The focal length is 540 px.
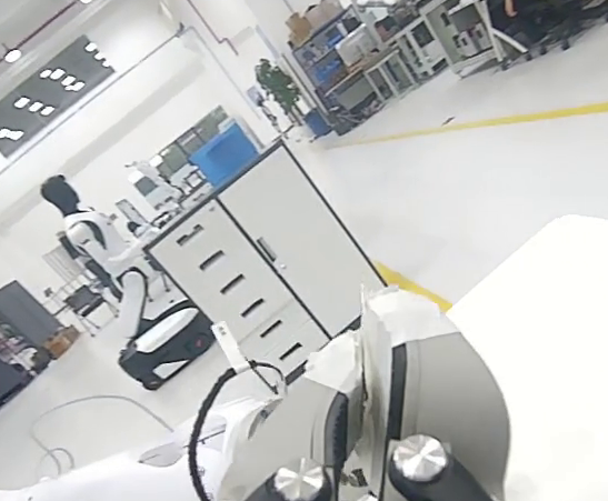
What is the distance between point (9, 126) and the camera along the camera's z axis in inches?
246.14

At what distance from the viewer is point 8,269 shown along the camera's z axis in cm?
599.7

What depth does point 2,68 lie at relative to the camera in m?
6.203

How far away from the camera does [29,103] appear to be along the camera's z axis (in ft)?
20.647

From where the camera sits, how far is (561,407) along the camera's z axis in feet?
1.452

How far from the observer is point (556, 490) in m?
0.376

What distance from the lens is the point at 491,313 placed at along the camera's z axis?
63.2 cm

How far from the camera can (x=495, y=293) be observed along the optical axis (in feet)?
2.170

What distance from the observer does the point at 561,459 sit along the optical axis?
396 millimetres
